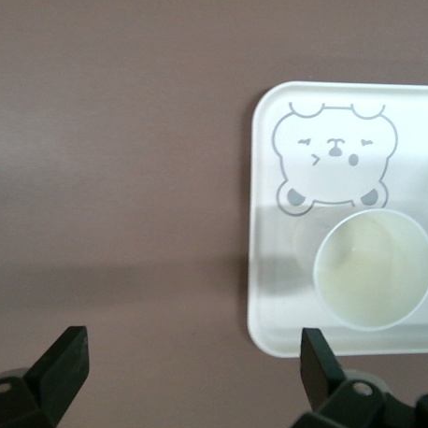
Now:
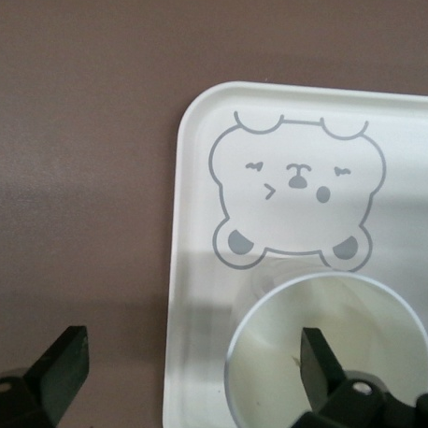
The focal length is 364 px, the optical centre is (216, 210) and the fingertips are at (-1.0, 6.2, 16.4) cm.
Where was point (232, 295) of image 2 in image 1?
[291, 235]
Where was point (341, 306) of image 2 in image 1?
[368, 237]
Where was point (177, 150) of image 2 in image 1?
[252, 134]
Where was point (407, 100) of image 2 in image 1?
[413, 88]
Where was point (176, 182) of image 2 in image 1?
[252, 157]
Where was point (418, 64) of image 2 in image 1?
[421, 60]
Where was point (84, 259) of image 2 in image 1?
[184, 216]
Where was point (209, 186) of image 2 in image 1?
[273, 158]
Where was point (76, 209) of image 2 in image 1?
[176, 180]
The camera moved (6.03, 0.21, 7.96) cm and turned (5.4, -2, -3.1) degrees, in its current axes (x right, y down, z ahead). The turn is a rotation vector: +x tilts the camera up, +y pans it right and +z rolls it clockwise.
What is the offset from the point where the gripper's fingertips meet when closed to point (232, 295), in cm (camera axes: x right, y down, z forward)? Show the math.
In image 1: (291, 235)
Lens distortion: small
Corrected for the turn = (291, 235) rotated by (-5.4, 2, 3.1) degrees = (303, 275)
Disparity in x = 303 − 232 = 71 px
Pixels from centre = 303 − 216 = 87 px
Depth = (focal length × move right − pixels from centre × move ahead) / disparity = (364 × 6.03 − 87 × 7.96) / 71 = (2194.92 − 692.52) / 71 = 1502.4 / 71 = 21.2 cm
Right of the camera = (x − centre x) × depth / focal length = (232 − 216) × 21.2 / 364 = 0.9 cm
Down from the camera = (y − centre y) × depth / focal length = (295 − 210) × 21.2 / 364 = 5.0 cm
Offset = (right, down, depth) − fingertips = (0.9, 5.0, 21.2) − (-1.0, 6.2, 16.4) = (1.9, -1.2, 4.8) cm
Between the fingers? no
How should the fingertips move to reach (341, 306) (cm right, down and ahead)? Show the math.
In image 1: (368, 237)
Lens distortion: small
Corrected for the turn = (368, 237) rotated by (-5.4, 2, 3.1) degrees = (383, 281)
Disparity in x = 383 − 341 = 42 px
Pixels from centre = 383 − 216 = 167 px
Depth = (focal length × move right − pixels from centre × move ahead) / disparity = (364 × 6.03 − 167 × 7.96) / 42 = (2194.92 − 1329.32) / 42 = 865.6 / 42 = 20.6 cm
Right of the camera = (x − centre x) × depth / focal length = (341 − 216) × 20.6 / 364 = 7.1 cm
Down from the camera = (y − centre y) × depth / focal length = (306 − 210) × 20.6 / 364 = 5.4 cm
Offset = (right, down, depth) − fingertips = (7.1, 5.4, 20.6) − (-1.0, 6.2, 16.4) = (8.1, -0.8, 4.2) cm
Between the fingers? no
